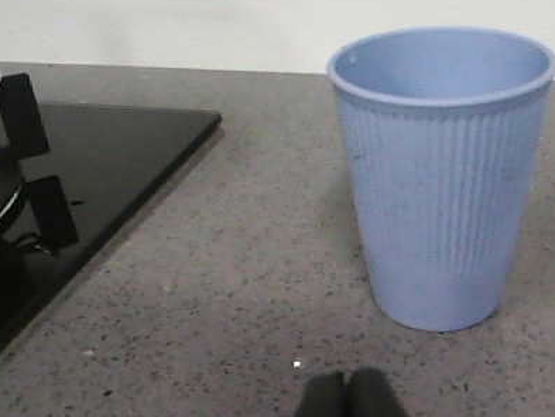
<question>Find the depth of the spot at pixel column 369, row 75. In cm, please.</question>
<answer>It's 27.7cm away.</answer>
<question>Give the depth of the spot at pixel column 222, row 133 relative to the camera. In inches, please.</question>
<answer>I'd estimate 18.7in.</answer>
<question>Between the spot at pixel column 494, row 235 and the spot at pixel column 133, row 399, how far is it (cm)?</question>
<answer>Approximately 14.9cm.</answer>
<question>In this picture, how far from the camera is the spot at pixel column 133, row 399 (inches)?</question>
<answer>I'd estimate 10.5in.</answer>
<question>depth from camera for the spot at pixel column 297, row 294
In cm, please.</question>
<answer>That's 31.1cm.</answer>
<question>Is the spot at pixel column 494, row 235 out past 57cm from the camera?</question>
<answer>no</answer>
